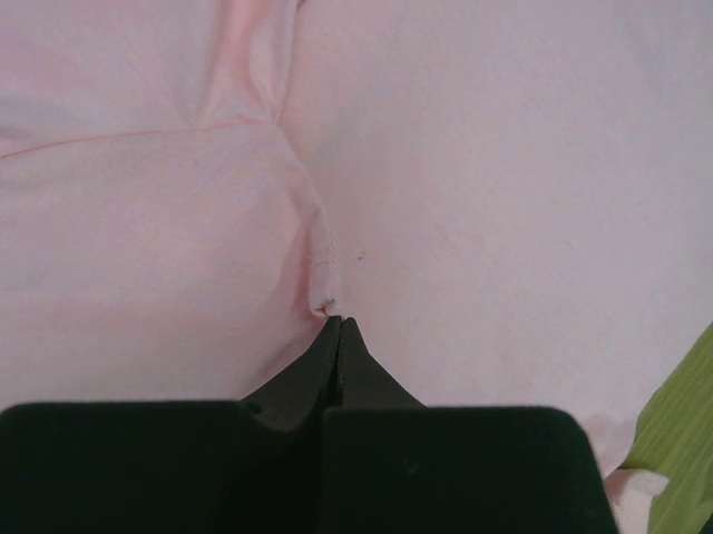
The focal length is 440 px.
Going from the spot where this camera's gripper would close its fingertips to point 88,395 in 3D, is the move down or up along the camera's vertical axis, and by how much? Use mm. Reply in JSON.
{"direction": "down", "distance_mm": 30}

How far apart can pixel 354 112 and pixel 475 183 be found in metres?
0.07

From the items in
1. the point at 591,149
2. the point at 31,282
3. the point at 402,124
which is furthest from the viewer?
the point at 591,149

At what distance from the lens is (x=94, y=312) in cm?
15.8

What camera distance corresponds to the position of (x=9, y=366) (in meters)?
0.15

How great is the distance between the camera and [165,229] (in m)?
0.16

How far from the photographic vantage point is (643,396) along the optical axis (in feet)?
0.83

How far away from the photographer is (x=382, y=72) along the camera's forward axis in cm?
18.5

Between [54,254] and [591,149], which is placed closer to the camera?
[54,254]

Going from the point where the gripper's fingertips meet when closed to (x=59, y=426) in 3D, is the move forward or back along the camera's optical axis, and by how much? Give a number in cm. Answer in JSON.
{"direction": "back", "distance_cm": 11.7}

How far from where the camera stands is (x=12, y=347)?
0.15 metres

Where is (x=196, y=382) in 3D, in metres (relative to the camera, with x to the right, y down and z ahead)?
(-0.066, 0.044, 0.174)

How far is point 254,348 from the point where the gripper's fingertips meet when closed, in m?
0.05

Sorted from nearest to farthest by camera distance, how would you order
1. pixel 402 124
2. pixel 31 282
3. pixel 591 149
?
pixel 31 282 < pixel 402 124 < pixel 591 149

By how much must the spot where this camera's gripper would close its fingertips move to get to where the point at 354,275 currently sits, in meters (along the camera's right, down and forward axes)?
(0.004, -0.015, 0.042)

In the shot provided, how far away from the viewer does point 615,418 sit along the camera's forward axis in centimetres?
24.8

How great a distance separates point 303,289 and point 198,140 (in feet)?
0.23

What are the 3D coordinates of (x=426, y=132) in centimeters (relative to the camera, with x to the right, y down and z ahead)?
(2.9, -6.2, 19.4)

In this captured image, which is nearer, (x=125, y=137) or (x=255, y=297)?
(x=125, y=137)

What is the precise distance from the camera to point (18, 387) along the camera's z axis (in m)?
0.15

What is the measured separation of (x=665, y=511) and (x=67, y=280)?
35.5 cm

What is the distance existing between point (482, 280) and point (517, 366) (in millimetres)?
51

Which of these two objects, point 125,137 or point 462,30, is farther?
point 462,30

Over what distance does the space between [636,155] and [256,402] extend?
9.47 inches

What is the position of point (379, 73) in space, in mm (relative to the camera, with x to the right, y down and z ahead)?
(8, -85, 184)

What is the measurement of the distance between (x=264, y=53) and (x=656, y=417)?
0.29 m

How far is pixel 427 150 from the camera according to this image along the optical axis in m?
0.20
